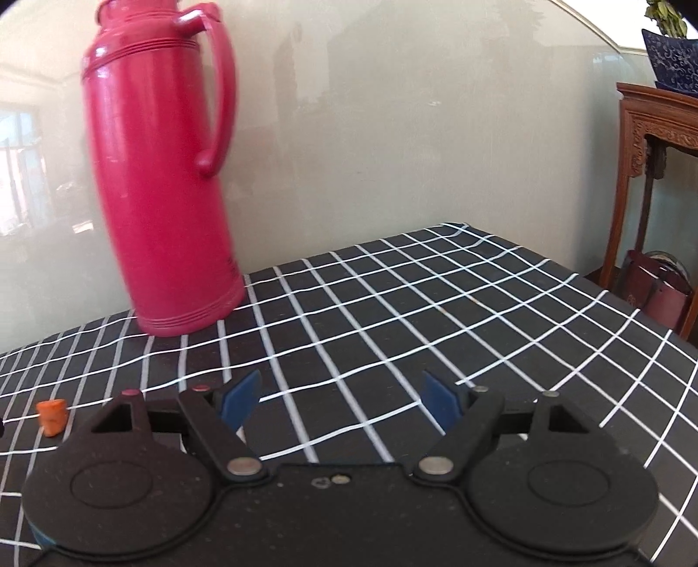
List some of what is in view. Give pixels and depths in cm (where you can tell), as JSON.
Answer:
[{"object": "wooden stand", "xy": [655, 175]}, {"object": "black-and-white checked tablecloth", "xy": [393, 305], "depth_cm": 30.7}]

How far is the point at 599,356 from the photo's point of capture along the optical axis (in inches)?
7.92

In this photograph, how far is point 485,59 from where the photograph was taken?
42.1 cm

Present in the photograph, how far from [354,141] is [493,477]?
43.8 centimetres

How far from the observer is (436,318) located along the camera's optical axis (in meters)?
0.282

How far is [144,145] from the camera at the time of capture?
0.727ft

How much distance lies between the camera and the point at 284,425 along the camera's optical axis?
19.5 centimetres

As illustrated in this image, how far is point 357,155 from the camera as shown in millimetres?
421

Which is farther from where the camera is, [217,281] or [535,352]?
[217,281]

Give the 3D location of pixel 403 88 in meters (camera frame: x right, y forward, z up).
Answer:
(0.090, 0.401, 0.305)

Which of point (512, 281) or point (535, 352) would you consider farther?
point (512, 281)

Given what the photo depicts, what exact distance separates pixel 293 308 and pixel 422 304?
0.126 m

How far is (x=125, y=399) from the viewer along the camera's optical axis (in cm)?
7.6

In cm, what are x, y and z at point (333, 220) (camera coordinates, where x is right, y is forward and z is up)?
(-1.1, 44.8, 10.7)

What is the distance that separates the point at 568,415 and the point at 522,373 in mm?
155

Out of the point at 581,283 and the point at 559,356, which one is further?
the point at 581,283

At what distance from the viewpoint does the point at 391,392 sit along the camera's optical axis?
21.2cm

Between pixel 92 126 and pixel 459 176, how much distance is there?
20.66 inches
